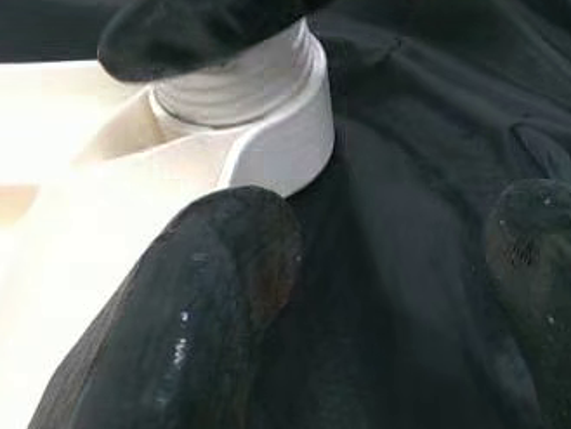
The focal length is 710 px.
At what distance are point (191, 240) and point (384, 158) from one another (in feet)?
0.505

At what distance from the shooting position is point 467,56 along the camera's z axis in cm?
24.8

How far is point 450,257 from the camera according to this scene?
19.8 cm

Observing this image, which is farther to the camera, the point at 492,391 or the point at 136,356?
the point at 492,391

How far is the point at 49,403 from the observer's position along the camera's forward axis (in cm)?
6.5

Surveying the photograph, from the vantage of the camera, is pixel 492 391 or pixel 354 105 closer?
pixel 492 391

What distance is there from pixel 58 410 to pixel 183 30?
11.9 centimetres

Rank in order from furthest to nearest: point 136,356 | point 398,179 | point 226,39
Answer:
point 398,179 > point 226,39 > point 136,356

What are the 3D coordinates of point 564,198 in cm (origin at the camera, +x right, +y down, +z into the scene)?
(3.4, -0.2, 8.5)

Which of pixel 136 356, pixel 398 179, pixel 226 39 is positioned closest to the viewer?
pixel 136 356

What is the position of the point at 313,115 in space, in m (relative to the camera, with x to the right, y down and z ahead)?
(0.008, -0.029, 0.205)

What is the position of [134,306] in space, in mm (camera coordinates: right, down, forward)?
(-14, 9, 68)

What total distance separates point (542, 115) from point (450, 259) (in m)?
0.070

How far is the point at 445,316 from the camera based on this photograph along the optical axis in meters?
0.186

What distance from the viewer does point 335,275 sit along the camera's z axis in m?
0.198

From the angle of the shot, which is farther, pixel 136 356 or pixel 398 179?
pixel 398 179

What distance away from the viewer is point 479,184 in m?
0.214

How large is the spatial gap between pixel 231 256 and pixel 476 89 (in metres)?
0.185

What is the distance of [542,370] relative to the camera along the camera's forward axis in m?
0.083

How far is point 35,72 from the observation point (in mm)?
222

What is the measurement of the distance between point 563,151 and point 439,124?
0.040 metres

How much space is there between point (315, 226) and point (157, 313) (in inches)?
5.74

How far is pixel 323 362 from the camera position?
181 mm
